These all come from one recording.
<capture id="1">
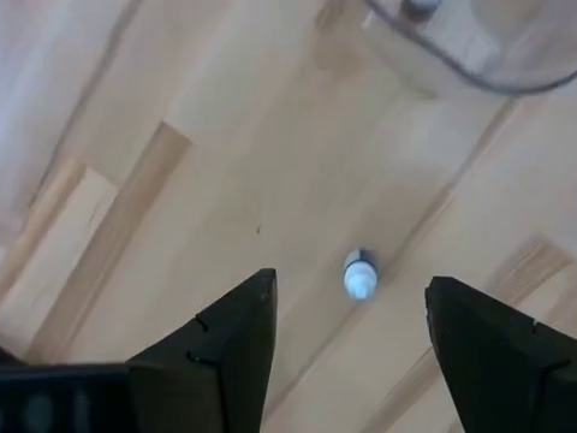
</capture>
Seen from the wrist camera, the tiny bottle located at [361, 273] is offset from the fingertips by 12mm to the right.
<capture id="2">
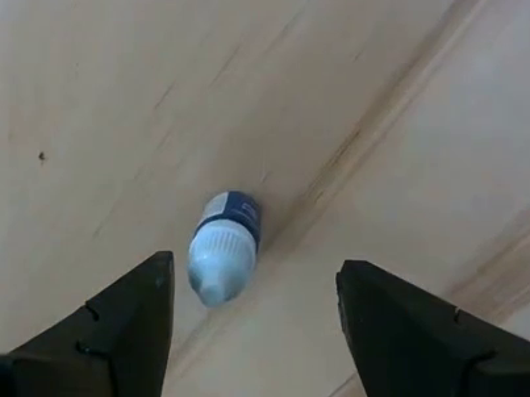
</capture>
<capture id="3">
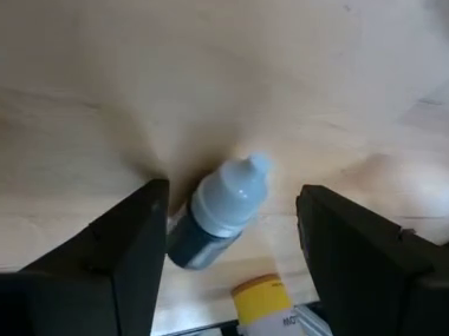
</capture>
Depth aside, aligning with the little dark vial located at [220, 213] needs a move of 4mm to the left and 1mm down.
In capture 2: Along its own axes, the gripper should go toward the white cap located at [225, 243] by 9mm to the left and 10mm up.
